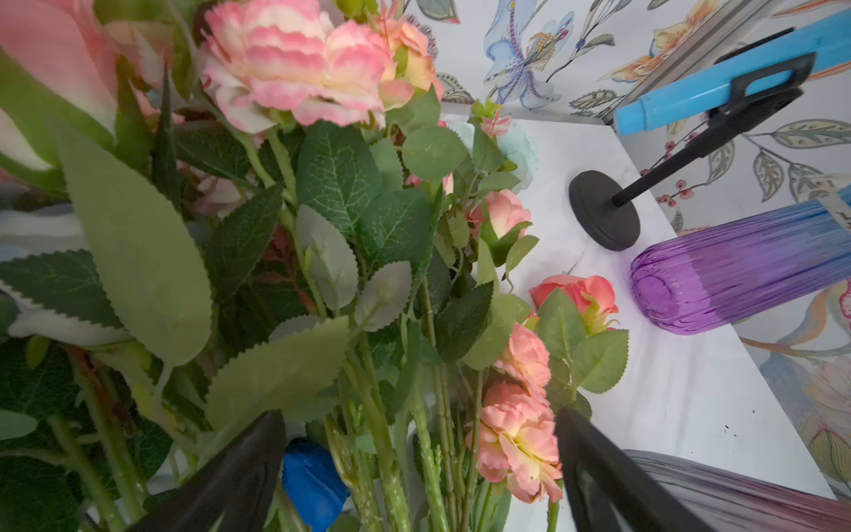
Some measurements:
- If the image were displayed upside down on a monitor, which of the green stem at x=107, y=510 or the blue toy microphone at x=755, y=78 would a viewer see further up the screen?
= the green stem
- Would cropping away the left half of the photo leave the blue toy microphone at x=755, y=78 in it?
= yes
- Which direction should a lid resting on the green stem at x=107, y=510 be shifted in the image to cover the blue toy microphone at x=755, y=78 instead, right or left?
= right
- Relative to the green stem at x=107, y=510, does the gripper go away from or toward it when sliding slightly right in the camera's view?
= away from
